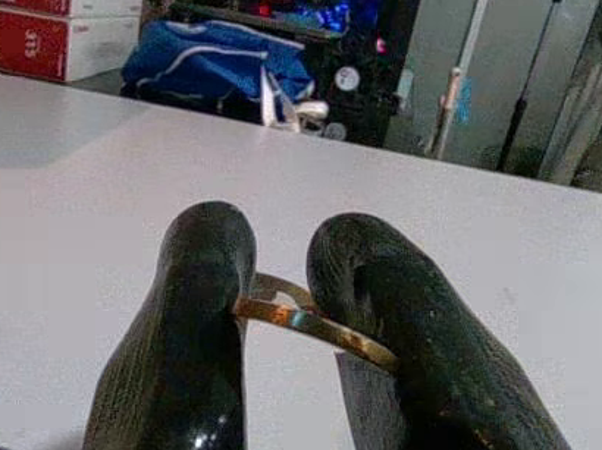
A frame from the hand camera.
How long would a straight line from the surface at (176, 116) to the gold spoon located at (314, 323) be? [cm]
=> 80 cm
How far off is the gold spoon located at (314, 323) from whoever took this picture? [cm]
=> 7 cm
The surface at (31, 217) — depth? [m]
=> 0.43 m
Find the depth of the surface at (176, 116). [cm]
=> 83 cm
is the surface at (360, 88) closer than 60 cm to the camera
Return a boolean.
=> false
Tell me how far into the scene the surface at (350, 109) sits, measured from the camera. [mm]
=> 1150 mm
